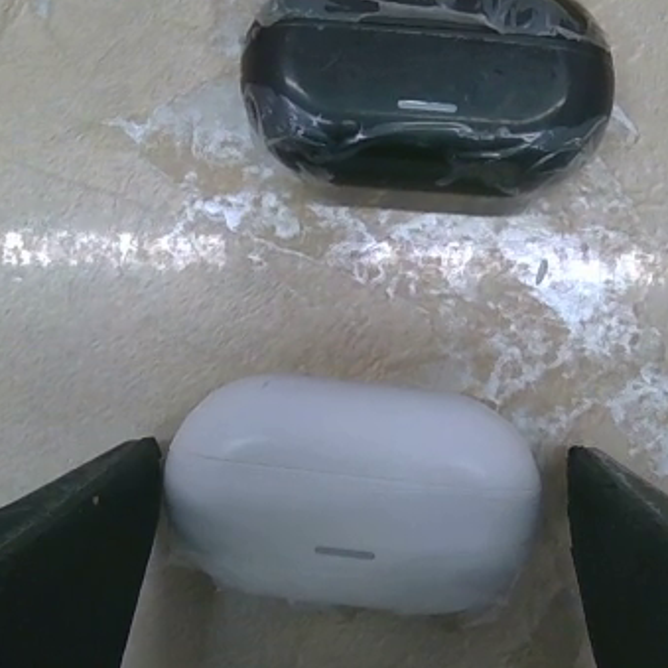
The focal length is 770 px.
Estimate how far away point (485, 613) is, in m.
0.152
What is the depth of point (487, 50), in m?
0.128
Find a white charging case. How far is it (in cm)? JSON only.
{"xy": [332, 491], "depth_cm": 12.8}
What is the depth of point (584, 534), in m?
0.132
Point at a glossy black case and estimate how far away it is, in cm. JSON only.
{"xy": [436, 81], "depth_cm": 12.8}
